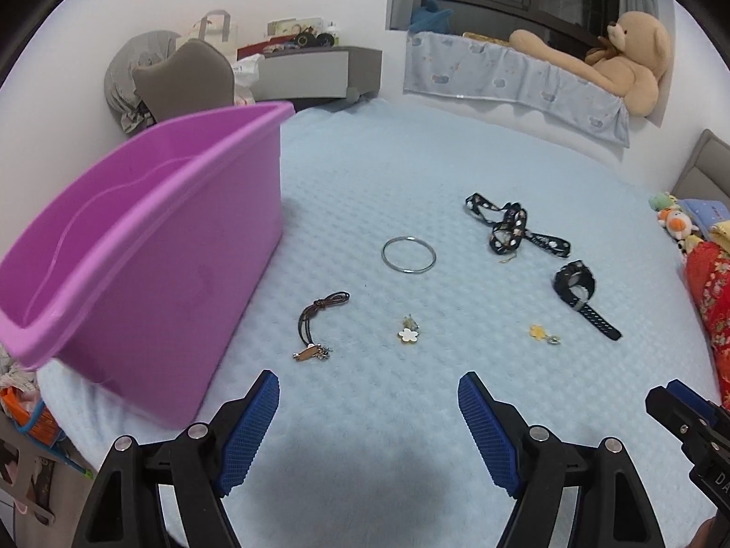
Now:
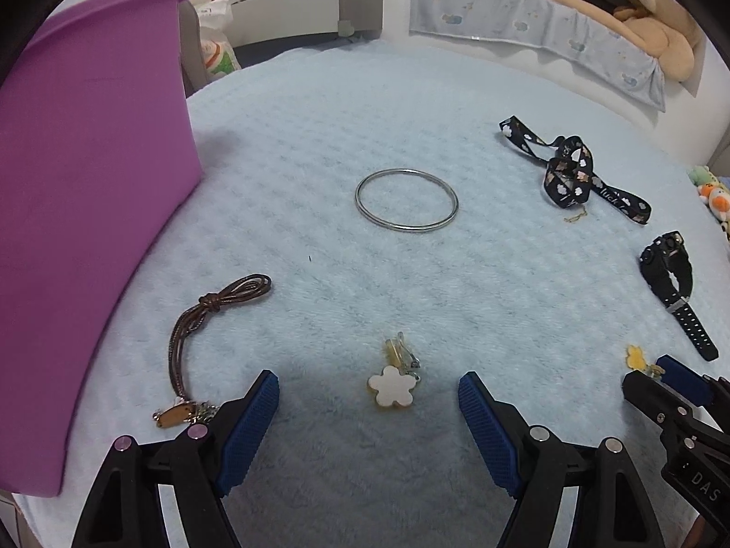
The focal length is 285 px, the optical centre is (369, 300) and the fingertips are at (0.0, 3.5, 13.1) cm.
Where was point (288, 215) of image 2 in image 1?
[348, 262]
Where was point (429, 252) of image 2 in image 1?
[421, 283]
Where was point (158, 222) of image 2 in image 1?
[266, 260]
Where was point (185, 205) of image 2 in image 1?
[277, 250]
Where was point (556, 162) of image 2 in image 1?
[500, 224]
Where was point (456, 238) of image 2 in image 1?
[434, 276]
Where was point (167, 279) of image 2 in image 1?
[282, 293]
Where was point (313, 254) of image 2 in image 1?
[366, 283]
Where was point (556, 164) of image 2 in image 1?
[500, 225]
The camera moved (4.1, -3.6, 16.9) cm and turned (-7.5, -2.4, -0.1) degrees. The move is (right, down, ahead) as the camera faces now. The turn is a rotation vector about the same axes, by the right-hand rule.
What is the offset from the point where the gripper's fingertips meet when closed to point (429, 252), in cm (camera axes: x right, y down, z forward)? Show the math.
Match in image 1: (421, 283)
Lens distortion: small
Corrected for the turn = (421, 283) rotated by (7.5, 2.4, 0.1) degrees = (434, 245)
Shift in y = 245 - 252 = -7 px, too small to triangulate
Estimated depth: about 15.8 cm
Right of the camera = (x - centre x) * depth / focal length = (429 - 369) * 15.8 / 285 = 3.3 cm
Down from the camera = (y - centre y) * depth / focal length = (252 - 300) * 15.8 / 285 = -2.7 cm
Offset = (right, down, depth) - fingertips = (3.3, -2.7, 15.8) - (0.0, 3.5, 13.1) = (3.3, -6.2, 2.7) cm
Would closing now pinch that exact spot? no
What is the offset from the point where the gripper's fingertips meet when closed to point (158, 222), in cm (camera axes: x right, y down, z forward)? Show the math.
Match in image 1: (266, 260)
Lens distortion: too large to triangulate
Estimated depth: about 16.0 cm
Right of the camera: about -15.5 cm
Down from the camera: about -5.7 cm
Offset = (right, down, depth) - fingertips = (-15.5, -5.7, 16.0) - (0.0, 3.5, 13.1) = (-15.5, -9.2, 2.9) cm
Would closing now pinch that exact spot? no
